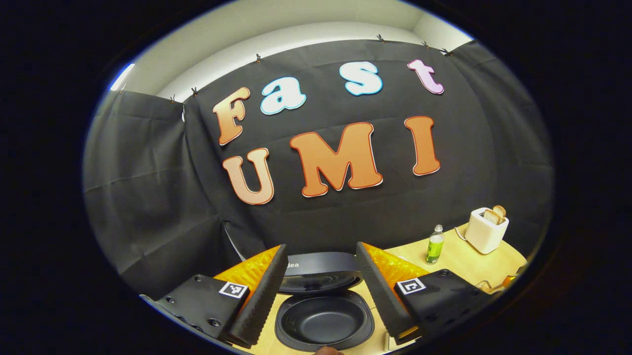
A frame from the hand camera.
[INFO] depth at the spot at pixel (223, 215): 89 cm
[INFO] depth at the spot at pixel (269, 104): 67 cm
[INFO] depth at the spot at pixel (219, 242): 82 cm
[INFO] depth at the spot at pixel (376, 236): 69 cm
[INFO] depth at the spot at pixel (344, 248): 75 cm
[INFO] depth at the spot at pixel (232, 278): 8 cm
